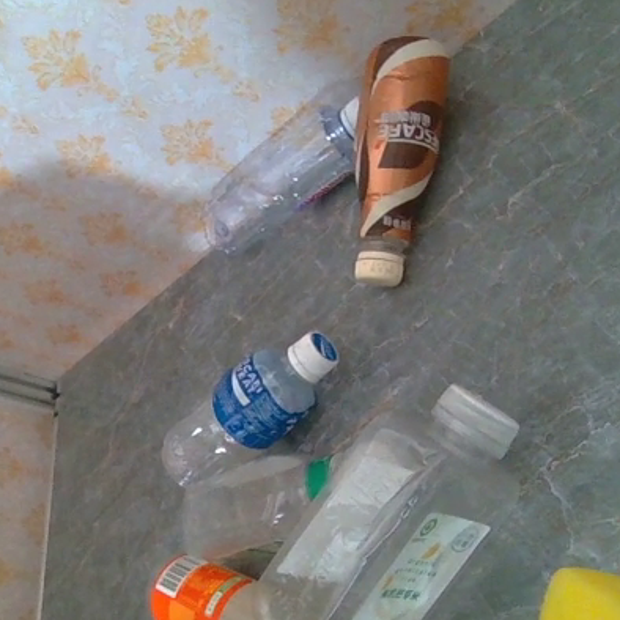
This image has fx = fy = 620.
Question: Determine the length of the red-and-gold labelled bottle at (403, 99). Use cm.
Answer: 16.6 cm

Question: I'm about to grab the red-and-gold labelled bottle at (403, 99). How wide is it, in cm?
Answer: 5.3 cm

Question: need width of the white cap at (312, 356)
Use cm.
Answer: 3.0 cm

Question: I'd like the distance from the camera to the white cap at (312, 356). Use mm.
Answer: 419 mm

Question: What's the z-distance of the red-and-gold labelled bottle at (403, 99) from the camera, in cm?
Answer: 40.5 cm

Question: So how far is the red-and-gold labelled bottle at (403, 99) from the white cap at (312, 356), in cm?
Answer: 18.0 cm

